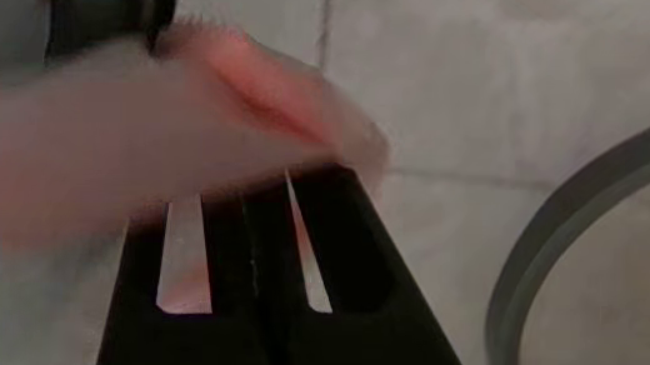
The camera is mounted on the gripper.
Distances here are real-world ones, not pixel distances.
* **point column 521, row 310 / point column 480, row 35 distance:** 136 millimetres
* **distance camera to point column 338, row 66:** 359 millimetres
* **point column 413, row 103 distance from viewpoint:** 363 millimetres
* **more remote of point column 556, row 61 and point column 521, row 310:** point column 521, row 310
* **d(point column 413, row 103, point column 414, row 209):** 54 millimetres
* **estimated 3D distance, point column 338, row 66 to point column 556, row 61:** 89 millimetres
